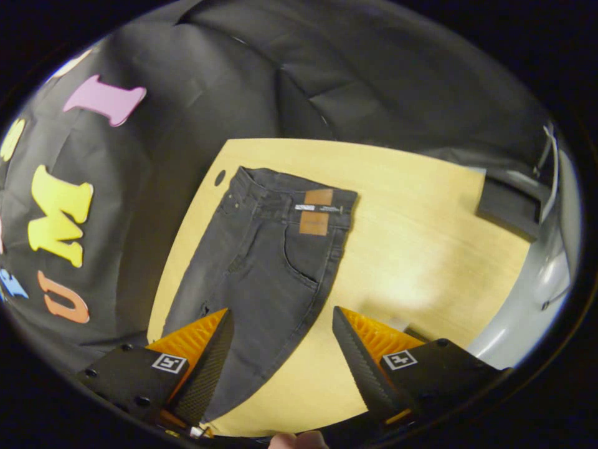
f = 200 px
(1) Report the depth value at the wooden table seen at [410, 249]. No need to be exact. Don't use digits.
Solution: one hundred eighty-one millimetres
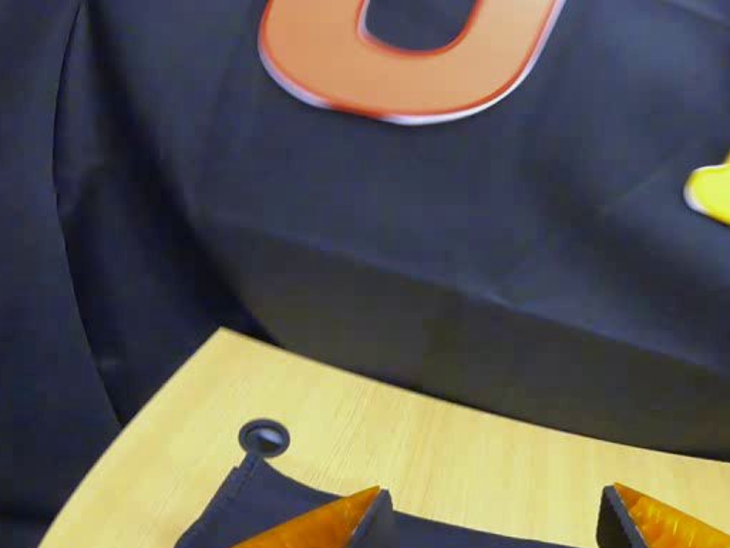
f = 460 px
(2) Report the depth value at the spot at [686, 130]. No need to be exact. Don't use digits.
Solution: three hundred six millimetres
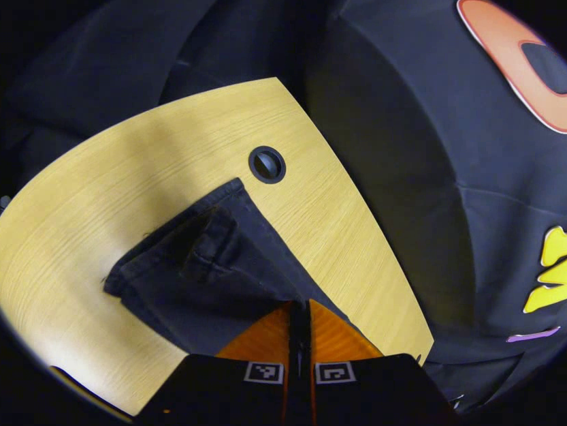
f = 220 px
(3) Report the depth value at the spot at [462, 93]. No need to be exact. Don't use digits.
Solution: one hundred seventy-four millimetres
